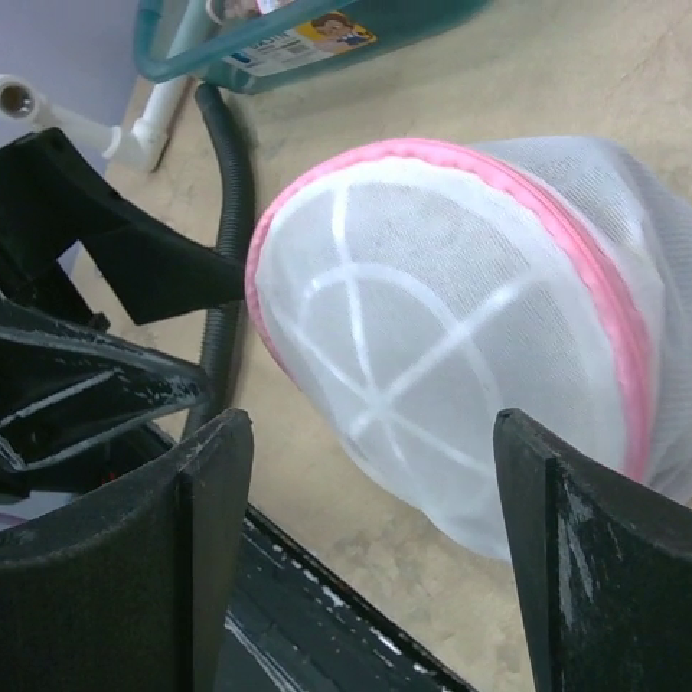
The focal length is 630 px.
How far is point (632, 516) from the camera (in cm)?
8.2
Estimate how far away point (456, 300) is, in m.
0.170
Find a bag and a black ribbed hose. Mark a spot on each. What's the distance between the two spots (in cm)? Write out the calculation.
Bag: at (488, 277), depth: about 16.4 cm
Black ribbed hose: at (221, 335), depth: about 45.8 cm
Difference across the image: about 14.4 cm
Depth difference = 45.8 - 16.4 = 29.4 cm
Total distance = sqrt(difference across the image^2 + depth difference^2) = sqrt(14.4^2 + 29.4^2) = 32.7 cm
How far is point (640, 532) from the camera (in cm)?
7.5
